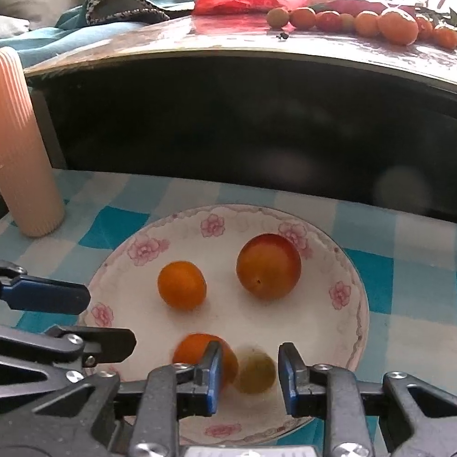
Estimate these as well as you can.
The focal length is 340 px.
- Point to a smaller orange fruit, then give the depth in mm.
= (182, 285), 217 mm
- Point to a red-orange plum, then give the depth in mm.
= (268, 265), 214 mm
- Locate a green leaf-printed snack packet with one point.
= not found
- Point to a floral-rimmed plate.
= (354, 301)
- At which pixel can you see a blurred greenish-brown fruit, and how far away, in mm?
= (255, 371), 192 mm
